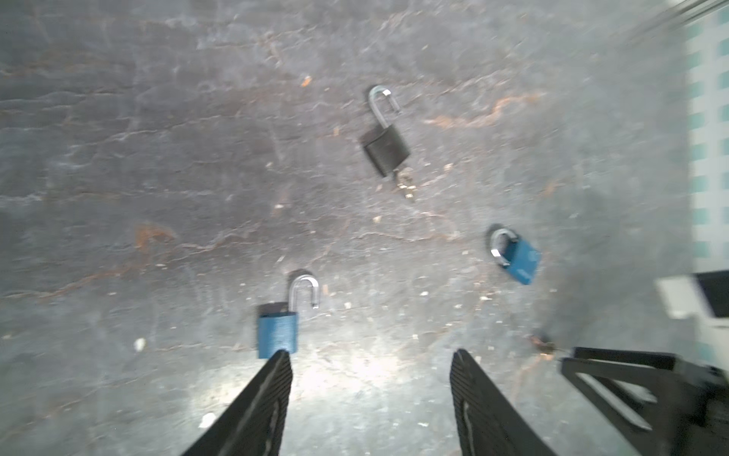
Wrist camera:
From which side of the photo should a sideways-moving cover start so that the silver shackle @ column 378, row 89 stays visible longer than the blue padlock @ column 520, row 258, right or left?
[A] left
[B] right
[B] right
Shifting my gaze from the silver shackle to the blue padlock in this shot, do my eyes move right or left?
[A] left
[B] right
[B] right
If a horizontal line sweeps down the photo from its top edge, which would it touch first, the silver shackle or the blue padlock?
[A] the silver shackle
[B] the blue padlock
[A] the silver shackle
